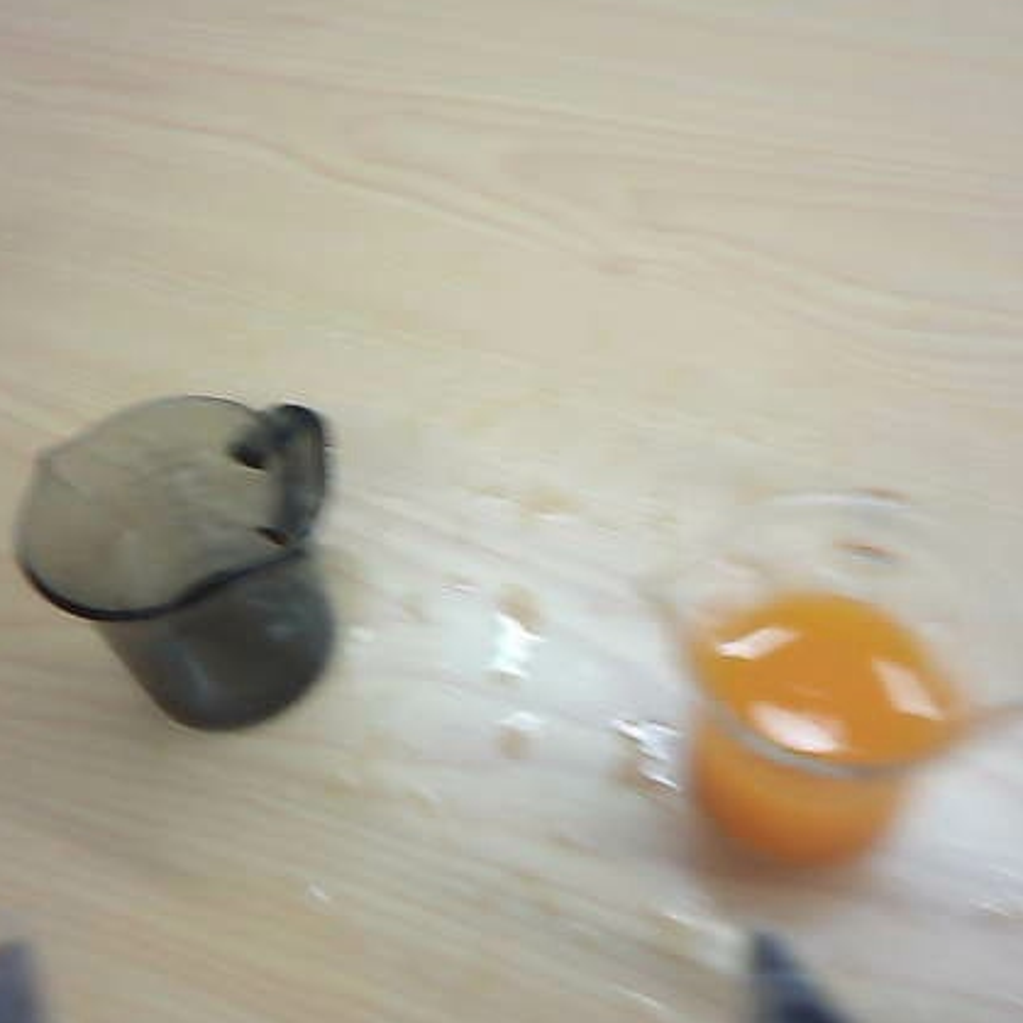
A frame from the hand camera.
The measuring cup at (164, 526) has a width of 59 millimetres.
